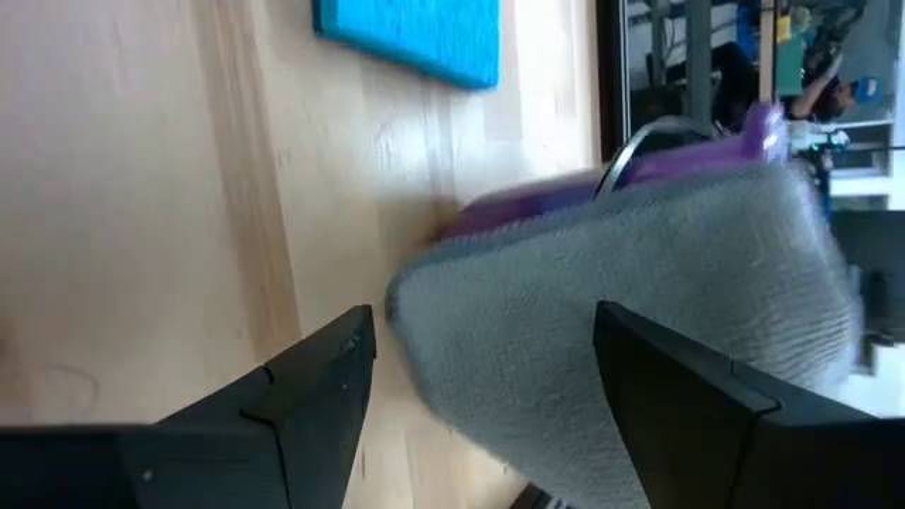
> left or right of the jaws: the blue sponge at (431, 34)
left
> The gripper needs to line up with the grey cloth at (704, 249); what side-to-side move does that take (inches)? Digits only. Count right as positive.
+2
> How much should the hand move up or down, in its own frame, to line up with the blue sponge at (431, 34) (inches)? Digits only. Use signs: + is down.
-3
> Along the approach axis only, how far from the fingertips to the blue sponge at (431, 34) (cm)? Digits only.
12
